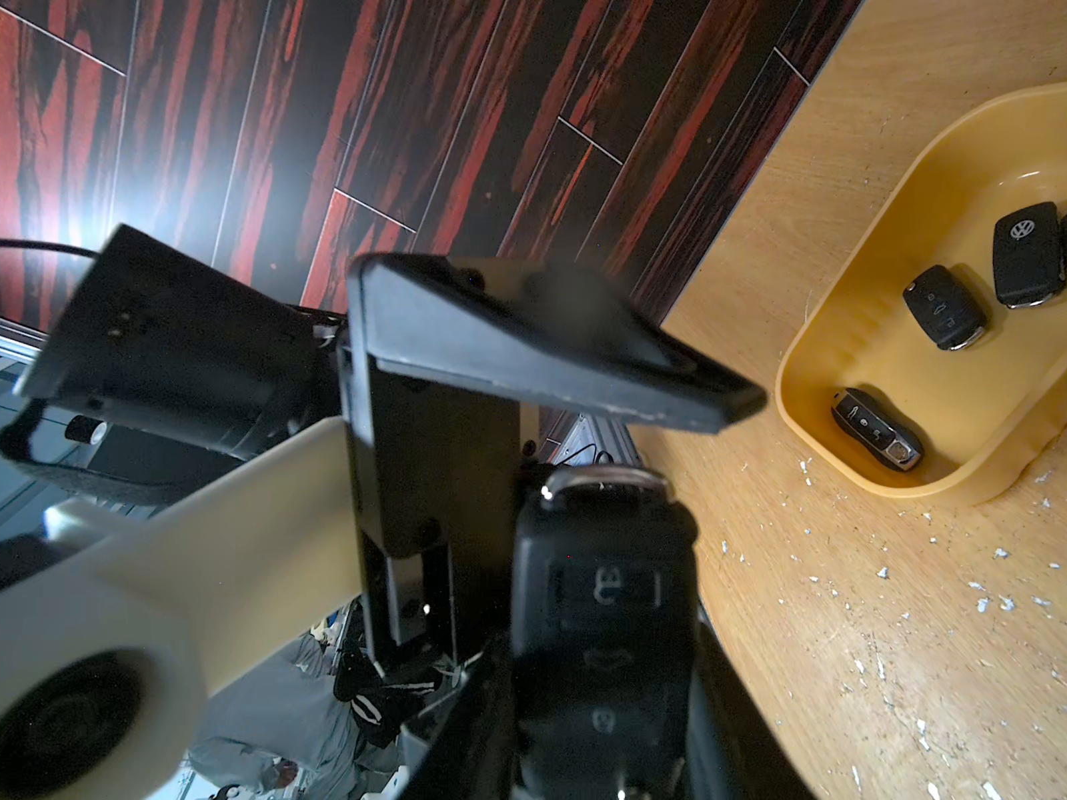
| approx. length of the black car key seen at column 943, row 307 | 0.062m |
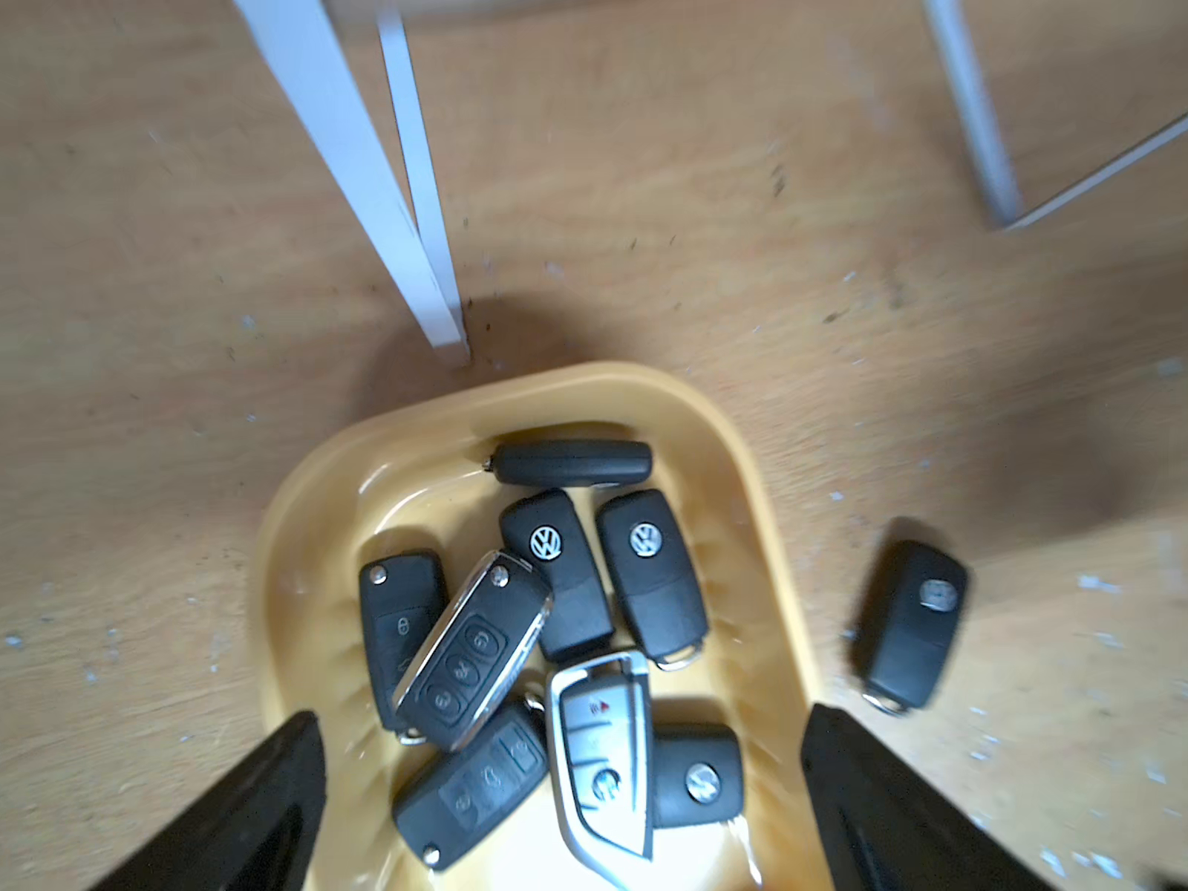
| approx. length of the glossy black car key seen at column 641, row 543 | 0.072m |
